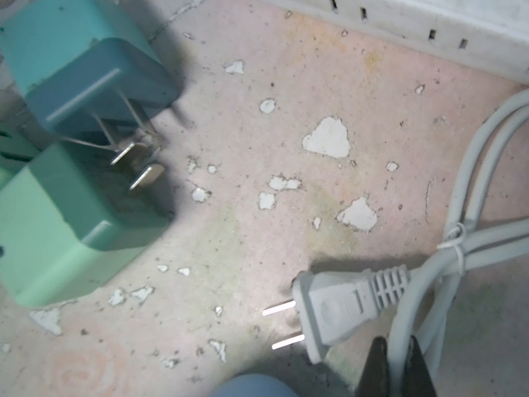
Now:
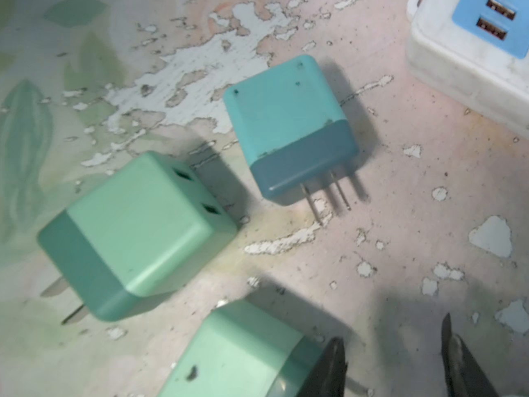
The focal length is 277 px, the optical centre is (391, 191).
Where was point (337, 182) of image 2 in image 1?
[160, 115]
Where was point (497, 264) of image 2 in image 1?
[335, 166]
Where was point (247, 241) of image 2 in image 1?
hidden
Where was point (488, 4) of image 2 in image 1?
out of view
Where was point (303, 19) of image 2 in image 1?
out of view
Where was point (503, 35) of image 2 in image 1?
out of view
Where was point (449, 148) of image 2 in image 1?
[273, 57]
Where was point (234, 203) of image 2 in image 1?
hidden
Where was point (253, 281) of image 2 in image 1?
hidden
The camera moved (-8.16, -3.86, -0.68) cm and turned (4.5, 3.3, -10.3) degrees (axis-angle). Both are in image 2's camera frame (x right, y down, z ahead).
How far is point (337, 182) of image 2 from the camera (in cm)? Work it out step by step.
In image 1: (160, 115)
Lens distortion: small
With the camera's turn undone = (160, 115) rotated by (-4.5, -3.3, 10.3) degrees = (154, 93)
Shift in x = 154 - 337 = -183 px
Pixels from centre = 154 - 391 = -237 px
Depth = (focal length × move right - pixels from centre × move ahead) / shift = (277 × (-8.16) - (-237) × (-0.68)) / (-183) = (-2260.32 - 161.16) / (-183) = -2421.48 / (-183) = 13.2 cm
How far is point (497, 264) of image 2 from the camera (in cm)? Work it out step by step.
In image 1: (335, 166)
Lens distortion: small, but non-square pixels can throw off triangulation
Estimated depth ≈ 13.2 cm
